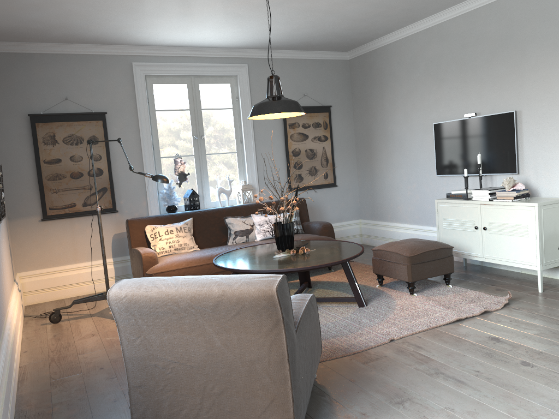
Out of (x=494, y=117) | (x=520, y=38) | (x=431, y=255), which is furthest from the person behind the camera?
(x=494, y=117)

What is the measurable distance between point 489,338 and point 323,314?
4.17 feet

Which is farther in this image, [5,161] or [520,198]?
[5,161]

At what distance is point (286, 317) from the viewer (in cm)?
203

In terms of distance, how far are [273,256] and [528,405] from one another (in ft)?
7.11

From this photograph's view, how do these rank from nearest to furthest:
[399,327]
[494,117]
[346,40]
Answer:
[399,327] < [494,117] < [346,40]

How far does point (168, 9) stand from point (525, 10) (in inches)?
128

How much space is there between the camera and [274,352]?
2027mm

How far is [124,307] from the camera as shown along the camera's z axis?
212 cm

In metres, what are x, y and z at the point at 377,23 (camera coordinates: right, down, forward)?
(1.11, -2.06, 5.46)

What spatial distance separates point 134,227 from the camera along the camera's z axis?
5.06 meters

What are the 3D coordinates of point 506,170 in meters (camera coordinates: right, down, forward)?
(2.23, -0.35, 4.76)

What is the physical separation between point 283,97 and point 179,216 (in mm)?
1974

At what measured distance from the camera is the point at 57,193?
523cm

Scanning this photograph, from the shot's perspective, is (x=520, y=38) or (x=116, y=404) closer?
(x=116, y=404)

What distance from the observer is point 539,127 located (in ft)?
14.6

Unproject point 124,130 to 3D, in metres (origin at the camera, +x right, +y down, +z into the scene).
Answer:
(-1.78, -0.88, 5.55)

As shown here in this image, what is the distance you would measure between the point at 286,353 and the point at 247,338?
18 cm

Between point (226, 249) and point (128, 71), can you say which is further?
point (128, 71)

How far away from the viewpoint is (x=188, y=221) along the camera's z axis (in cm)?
519

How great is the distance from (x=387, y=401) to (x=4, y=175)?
4463mm

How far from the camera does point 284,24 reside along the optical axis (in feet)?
17.0

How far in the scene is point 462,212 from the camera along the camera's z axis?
185 inches
